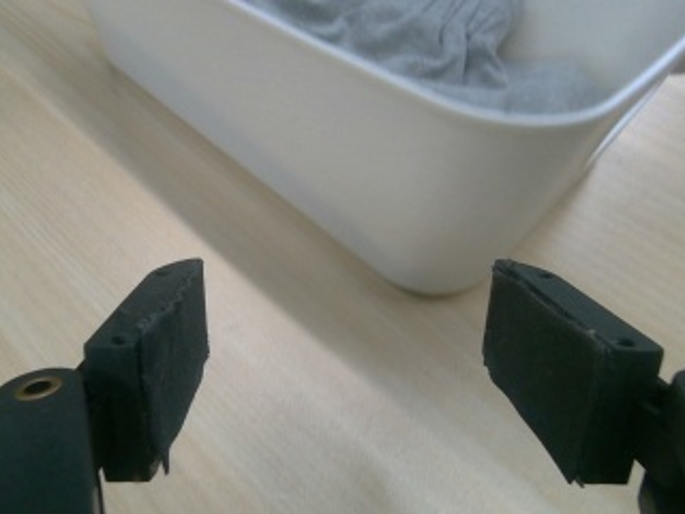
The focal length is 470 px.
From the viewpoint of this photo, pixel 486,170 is 13.3 centimetres away.
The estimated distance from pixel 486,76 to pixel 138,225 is 18.6 centimetres.
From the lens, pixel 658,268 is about 22.0 centimetres away.
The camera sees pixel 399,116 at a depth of 13.3 centimetres.
